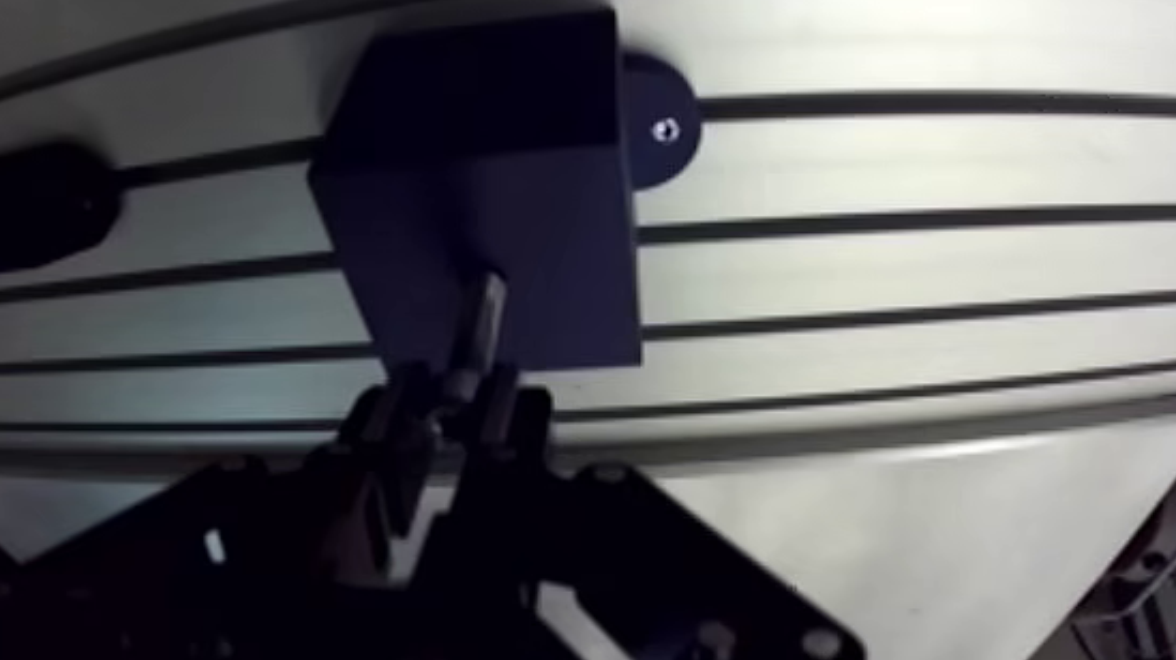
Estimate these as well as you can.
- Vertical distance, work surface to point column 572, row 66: 3.3 cm
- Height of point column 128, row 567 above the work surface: 17.6 cm
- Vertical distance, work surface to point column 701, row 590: 17.4 cm
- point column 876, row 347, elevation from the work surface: 0.0 cm
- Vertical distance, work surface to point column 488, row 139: 6.5 cm
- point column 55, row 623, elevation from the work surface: 19.0 cm
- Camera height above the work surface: 22.1 cm
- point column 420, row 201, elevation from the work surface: 7.0 cm
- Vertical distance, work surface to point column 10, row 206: 1.8 cm
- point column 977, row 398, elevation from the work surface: 0.0 cm
